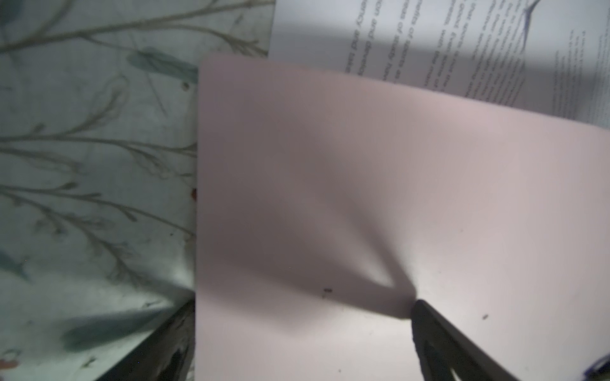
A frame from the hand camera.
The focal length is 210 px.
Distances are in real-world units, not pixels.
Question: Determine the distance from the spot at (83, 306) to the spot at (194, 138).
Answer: 2.8 inches

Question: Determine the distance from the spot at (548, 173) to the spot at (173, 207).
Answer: 6.9 inches

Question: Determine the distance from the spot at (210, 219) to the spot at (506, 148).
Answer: 5.4 inches

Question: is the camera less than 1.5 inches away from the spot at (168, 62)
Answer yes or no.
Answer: no

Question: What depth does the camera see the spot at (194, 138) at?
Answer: 2.9 inches

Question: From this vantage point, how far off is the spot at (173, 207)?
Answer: 3.1 inches

